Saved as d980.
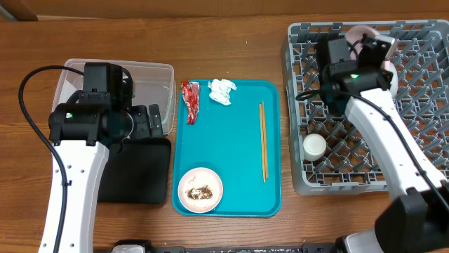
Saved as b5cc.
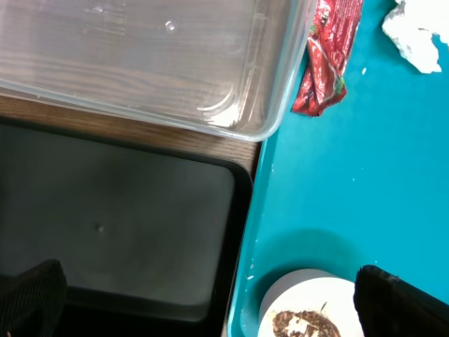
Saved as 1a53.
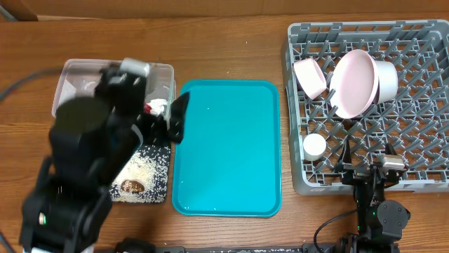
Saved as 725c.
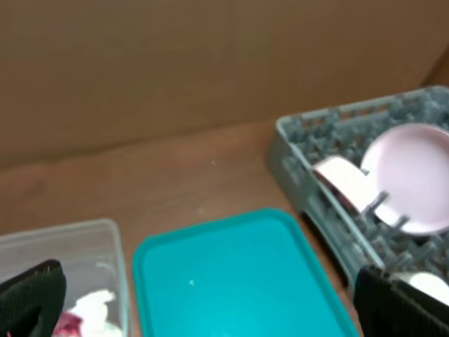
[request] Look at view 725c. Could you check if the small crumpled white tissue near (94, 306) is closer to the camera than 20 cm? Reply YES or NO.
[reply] NO.
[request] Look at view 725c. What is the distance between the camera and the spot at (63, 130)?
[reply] 58.5 cm.
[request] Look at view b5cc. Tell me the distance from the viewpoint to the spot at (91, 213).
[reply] 29.8 cm.
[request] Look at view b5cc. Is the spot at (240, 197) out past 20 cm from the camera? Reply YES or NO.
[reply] YES.
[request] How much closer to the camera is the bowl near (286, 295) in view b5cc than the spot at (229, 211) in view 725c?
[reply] 30.1 cm.
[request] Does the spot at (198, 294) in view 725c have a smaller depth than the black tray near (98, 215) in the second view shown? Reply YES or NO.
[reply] NO.
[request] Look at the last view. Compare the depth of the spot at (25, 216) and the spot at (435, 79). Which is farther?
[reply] The spot at (435, 79).
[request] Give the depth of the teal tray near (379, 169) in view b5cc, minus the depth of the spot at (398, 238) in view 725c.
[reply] -25.1 cm.
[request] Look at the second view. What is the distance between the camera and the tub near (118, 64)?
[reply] 28.4 cm.
